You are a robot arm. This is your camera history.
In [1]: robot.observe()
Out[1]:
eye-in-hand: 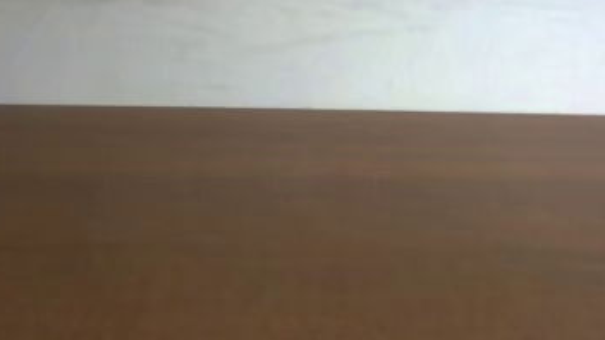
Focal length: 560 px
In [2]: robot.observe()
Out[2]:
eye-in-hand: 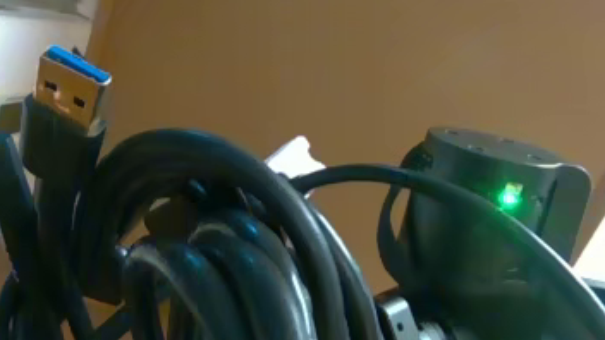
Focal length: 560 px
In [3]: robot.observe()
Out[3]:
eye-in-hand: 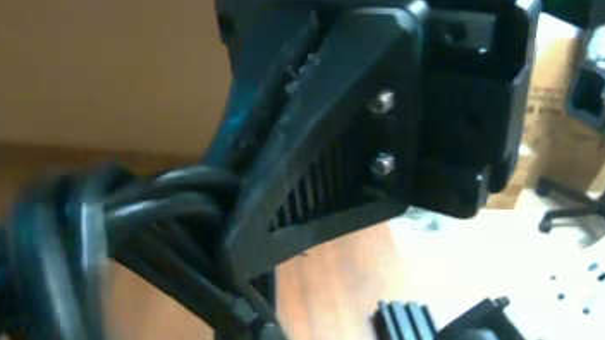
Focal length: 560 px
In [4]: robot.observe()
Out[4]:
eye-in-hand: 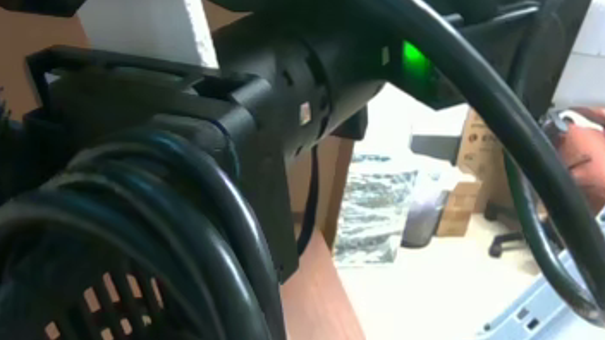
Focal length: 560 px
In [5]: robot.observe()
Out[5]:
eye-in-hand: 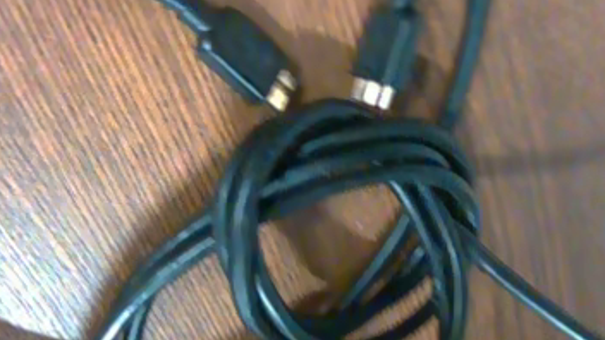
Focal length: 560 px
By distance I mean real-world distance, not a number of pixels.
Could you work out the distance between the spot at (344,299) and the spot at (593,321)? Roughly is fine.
122 mm
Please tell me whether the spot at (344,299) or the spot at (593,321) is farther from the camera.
the spot at (593,321)
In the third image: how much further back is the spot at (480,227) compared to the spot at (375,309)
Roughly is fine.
1735 mm
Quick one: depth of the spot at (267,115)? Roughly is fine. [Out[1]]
613 mm
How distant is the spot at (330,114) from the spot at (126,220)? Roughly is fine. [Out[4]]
129 mm
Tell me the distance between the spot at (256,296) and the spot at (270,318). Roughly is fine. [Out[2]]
4 mm
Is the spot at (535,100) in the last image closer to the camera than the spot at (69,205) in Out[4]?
nope
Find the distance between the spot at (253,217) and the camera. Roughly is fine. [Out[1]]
439 mm
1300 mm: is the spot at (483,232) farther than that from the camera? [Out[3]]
yep
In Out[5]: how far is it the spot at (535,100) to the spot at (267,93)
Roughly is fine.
95 mm
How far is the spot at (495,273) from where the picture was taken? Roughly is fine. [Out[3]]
2113 mm
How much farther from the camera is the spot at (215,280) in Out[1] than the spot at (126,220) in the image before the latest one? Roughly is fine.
282 mm
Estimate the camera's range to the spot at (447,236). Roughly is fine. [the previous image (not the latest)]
2571 mm
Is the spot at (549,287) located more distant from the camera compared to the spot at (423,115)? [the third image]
yep
